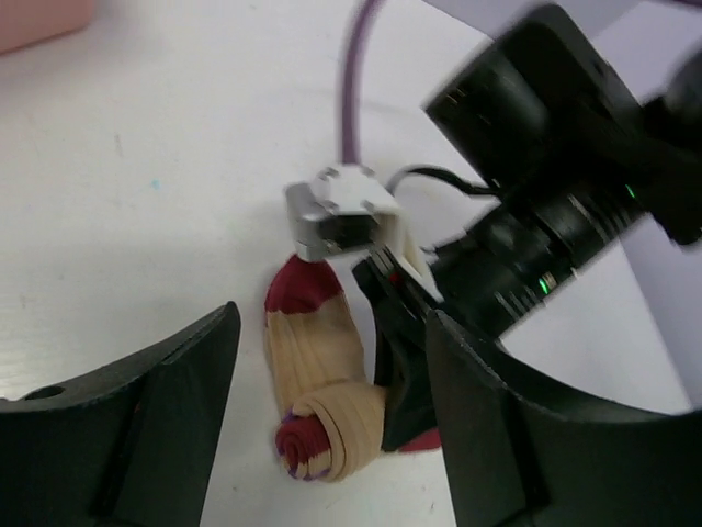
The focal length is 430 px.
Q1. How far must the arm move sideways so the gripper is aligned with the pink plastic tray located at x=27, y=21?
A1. left 175 mm

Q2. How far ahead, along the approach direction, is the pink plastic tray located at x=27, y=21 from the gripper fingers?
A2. 171 mm

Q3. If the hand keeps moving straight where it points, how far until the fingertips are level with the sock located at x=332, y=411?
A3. 9 mm

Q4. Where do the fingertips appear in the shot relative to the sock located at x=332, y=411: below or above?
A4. above

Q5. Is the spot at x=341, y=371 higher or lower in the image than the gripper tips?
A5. lower

